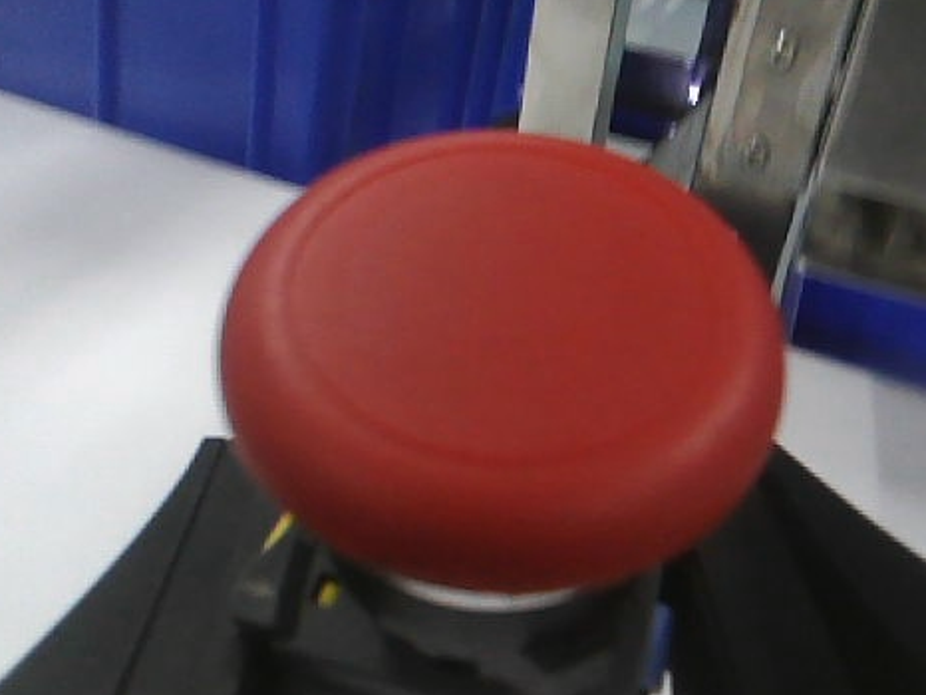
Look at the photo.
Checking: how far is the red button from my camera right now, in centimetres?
7.2 cm
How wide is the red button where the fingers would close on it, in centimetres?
4.2 cm
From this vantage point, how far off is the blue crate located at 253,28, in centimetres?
53.2 cm
